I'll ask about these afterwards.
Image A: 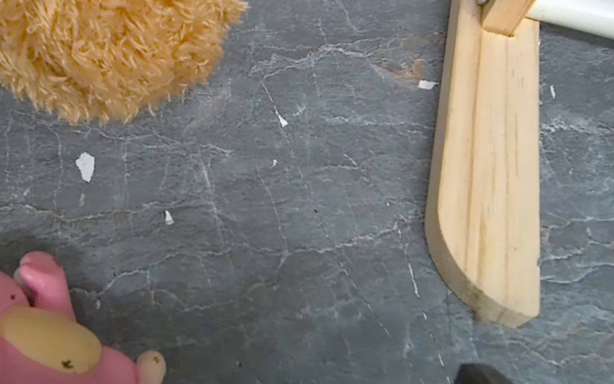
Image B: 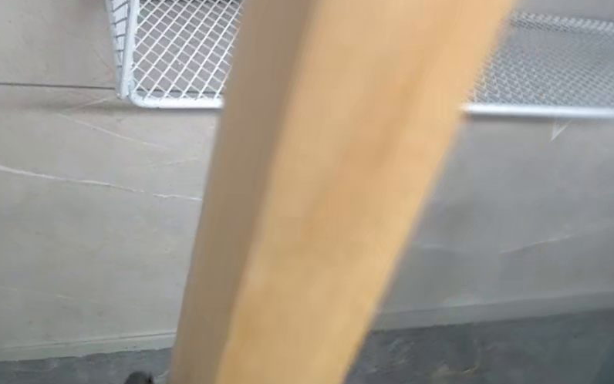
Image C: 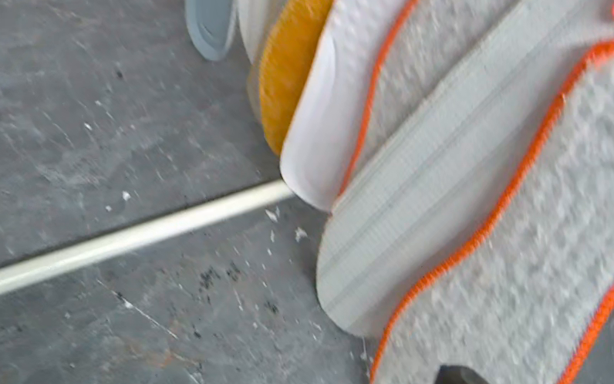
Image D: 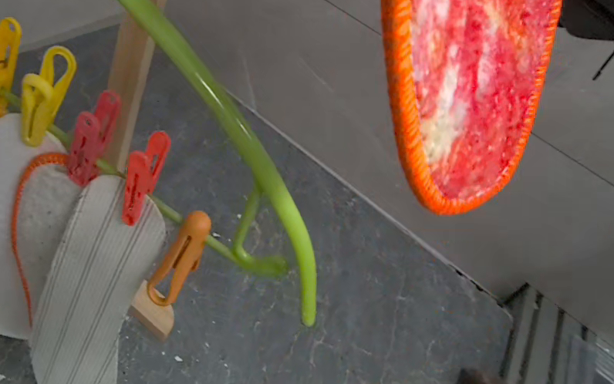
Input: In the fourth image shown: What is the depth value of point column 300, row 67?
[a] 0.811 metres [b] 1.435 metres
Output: [a] 0.811 metres
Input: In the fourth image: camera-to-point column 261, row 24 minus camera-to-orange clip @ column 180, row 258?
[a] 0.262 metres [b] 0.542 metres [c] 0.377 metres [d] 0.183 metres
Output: [b] 0.542 metres
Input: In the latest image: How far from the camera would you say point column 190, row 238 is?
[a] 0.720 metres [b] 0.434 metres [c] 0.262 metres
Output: [c] 0.262 metres
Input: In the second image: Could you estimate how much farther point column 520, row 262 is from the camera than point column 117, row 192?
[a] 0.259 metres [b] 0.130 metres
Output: [a] 0.259 metres
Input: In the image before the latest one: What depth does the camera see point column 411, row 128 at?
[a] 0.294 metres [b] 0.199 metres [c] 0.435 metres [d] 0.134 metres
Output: [a] 0.294 metres
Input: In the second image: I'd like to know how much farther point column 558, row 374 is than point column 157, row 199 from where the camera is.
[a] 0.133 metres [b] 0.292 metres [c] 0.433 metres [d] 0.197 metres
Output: [d] 0.197 metres
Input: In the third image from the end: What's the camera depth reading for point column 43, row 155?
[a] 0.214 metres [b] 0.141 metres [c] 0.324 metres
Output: [c] 0.324 metres
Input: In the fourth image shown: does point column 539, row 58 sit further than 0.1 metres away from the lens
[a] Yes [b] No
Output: [a] Yes
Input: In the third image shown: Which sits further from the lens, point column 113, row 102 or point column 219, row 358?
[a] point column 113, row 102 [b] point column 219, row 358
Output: [a] point column 113, row 102
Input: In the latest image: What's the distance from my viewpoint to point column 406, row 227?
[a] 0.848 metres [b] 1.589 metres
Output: [a] 0.848 metres
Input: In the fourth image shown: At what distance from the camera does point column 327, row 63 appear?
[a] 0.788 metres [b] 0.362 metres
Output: [a] 0.788 metres
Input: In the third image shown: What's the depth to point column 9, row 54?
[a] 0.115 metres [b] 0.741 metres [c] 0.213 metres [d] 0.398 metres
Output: [d] 0.398 metres
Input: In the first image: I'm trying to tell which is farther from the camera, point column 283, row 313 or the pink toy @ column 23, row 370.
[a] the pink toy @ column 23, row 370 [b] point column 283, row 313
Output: [b] point column 283, row 313
